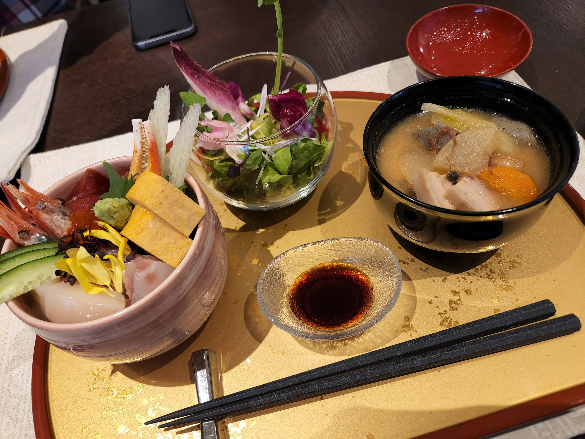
Determine whether the glass soy sauce dish near (330, 288) or the black chopstick near (398, 366) is larger by longest dimension.
The black chopstick.
How distant is the black chopstick near (398, 366) from the glass soy sauce dish near (330, 288) in centimeters?
7.0 centimeters.
What width must the gripper clear to close on the black chopstick near (398, 366) in centimeters?
0.7 centimeters.
Which is the far one, the glass soy sauce dish near (330, 288) or the black chopstick near (398, 366)?
The glass soy sauce dish.
